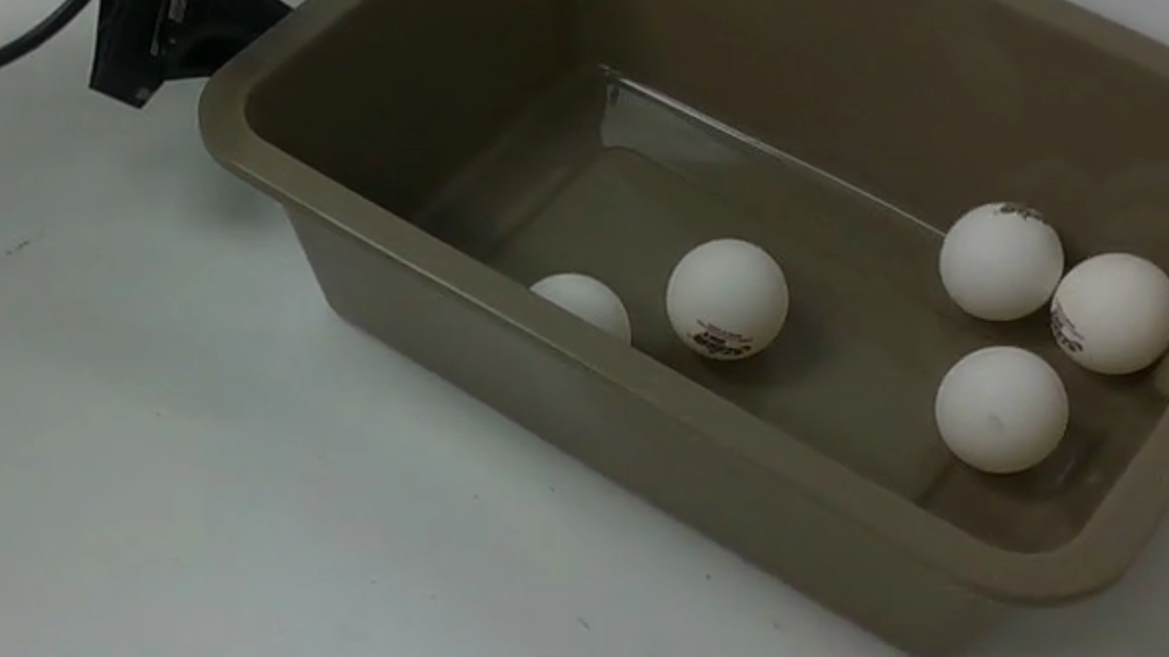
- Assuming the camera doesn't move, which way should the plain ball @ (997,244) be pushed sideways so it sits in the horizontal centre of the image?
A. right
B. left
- B.
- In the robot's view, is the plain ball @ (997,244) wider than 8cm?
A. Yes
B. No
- B.
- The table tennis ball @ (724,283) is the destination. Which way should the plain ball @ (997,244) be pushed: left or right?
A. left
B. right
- A.
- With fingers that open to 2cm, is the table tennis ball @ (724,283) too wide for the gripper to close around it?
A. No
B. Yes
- B.
